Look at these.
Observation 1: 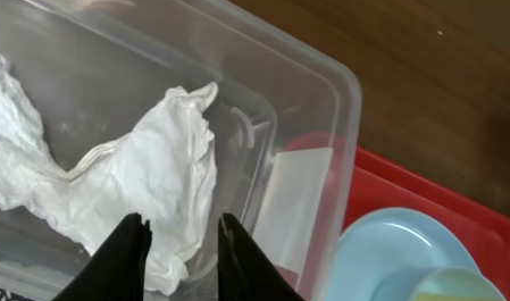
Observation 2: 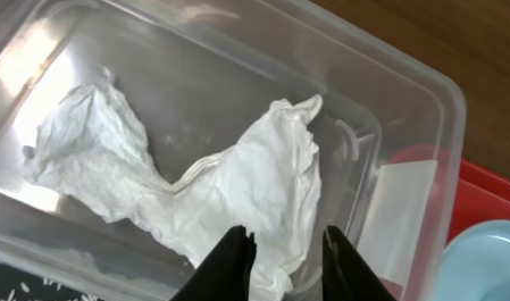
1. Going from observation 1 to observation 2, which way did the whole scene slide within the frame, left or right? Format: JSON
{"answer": "right"}
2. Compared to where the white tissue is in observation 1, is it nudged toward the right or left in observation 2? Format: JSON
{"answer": "right"}
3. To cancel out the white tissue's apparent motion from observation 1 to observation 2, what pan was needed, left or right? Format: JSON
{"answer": "right"}
